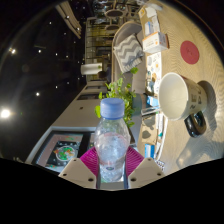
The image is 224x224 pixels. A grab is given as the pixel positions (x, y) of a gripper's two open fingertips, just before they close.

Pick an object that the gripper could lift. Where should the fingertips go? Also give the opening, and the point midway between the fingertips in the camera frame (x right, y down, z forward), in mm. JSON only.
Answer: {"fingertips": [[159, 138], [162, 129]], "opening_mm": 47, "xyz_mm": [217, 100, 336]}

